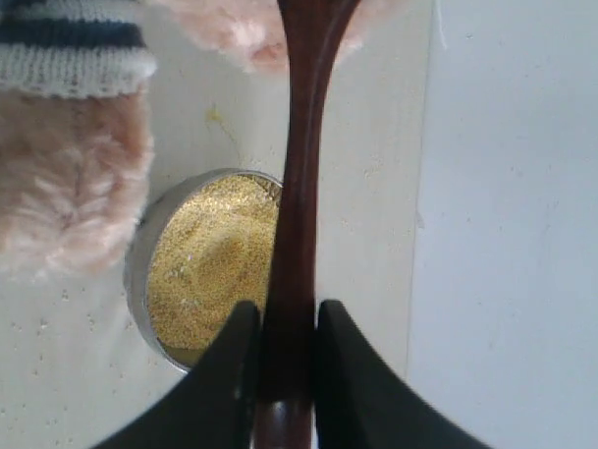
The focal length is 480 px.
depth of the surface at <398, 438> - 6.7 centimeters
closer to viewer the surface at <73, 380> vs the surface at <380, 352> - the surface at <73, 380>
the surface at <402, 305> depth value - 63.6 centimeters
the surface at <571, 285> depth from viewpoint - 50.8 centimeters
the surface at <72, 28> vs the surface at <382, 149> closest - the surface at <72, 28>
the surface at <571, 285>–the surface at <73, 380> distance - 46.8 centimeters
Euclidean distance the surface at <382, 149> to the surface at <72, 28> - 45.4 centimeters
